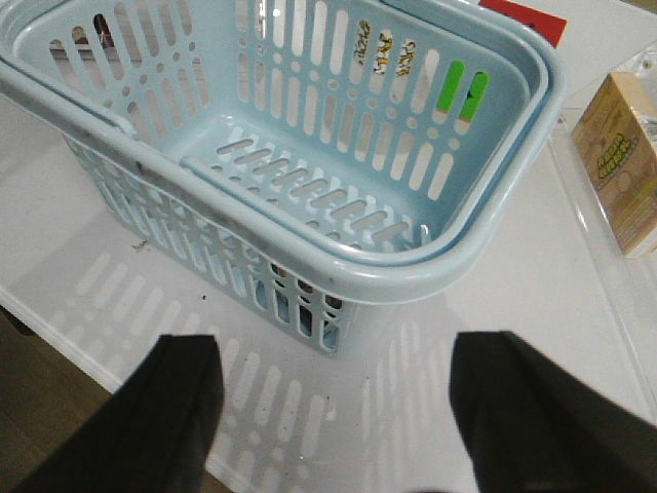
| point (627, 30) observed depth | 67.4 cm |
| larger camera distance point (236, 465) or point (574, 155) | point (574, 155) |
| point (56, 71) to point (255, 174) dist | 19.3 cm |
